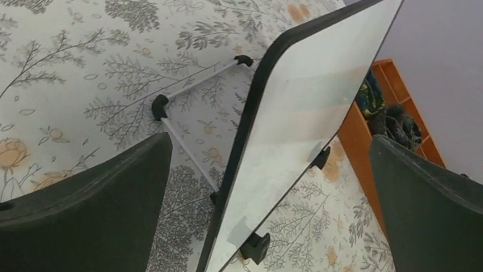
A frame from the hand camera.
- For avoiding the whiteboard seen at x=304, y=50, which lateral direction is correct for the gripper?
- Left.
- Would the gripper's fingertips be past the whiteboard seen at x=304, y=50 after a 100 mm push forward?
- Yes.
